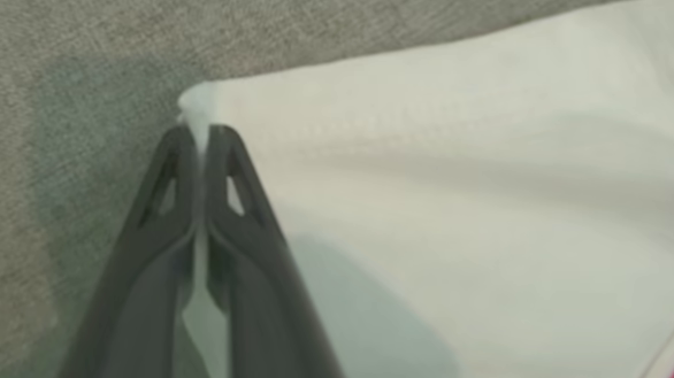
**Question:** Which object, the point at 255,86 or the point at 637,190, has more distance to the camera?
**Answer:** the point at 637,190

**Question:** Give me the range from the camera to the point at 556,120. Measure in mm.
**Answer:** ~133 mm

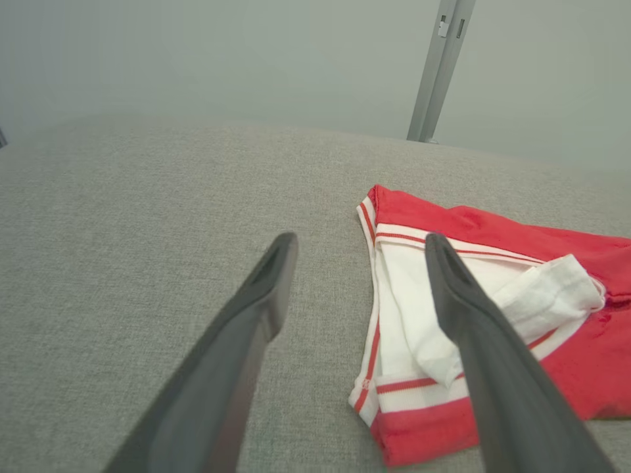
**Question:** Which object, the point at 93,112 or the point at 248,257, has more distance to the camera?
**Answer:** the point at 93,112

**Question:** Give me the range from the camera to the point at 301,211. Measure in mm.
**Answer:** ~279 mm

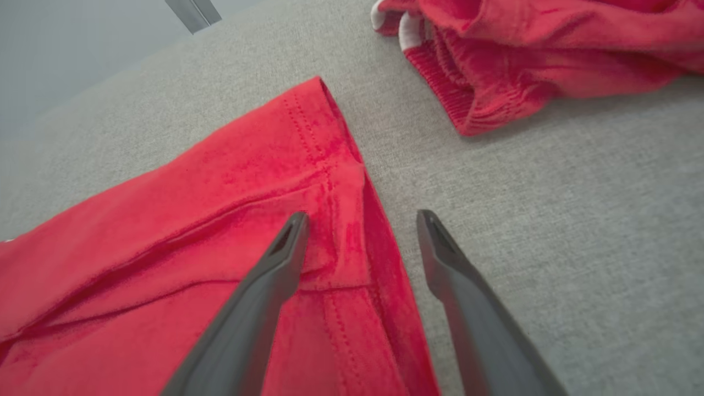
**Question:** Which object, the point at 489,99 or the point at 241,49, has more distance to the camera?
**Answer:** the point at 241,49

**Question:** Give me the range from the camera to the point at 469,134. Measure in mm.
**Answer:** ~115 mm

